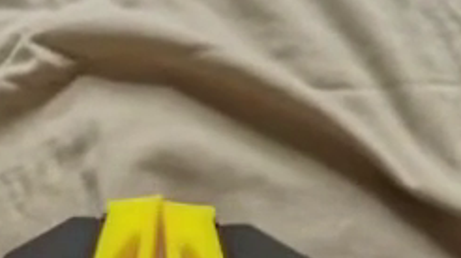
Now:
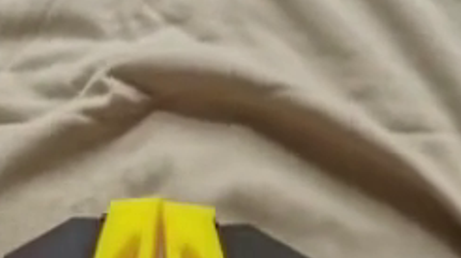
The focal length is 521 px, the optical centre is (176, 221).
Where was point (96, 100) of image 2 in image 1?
[21, 66]
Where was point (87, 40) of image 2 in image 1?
[11, 9]
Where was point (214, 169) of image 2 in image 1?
[140, 129]
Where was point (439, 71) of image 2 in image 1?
[359, 31]
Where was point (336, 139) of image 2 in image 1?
[260, 97]
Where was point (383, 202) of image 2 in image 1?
[308, 156]
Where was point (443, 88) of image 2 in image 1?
[363, 47]
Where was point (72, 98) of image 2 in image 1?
out of view
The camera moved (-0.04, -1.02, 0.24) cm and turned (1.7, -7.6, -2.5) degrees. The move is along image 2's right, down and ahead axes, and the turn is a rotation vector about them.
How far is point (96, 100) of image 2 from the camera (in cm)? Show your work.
Same point in image 1: (21, 66)
Lens distortion: too large to triangulate
Depth ≈ 23.1 cm
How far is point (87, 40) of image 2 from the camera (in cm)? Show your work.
Same point in image 1: (11, 9)
Lens distortion: too large to triangulate
Depth ≈ 25.6 cm
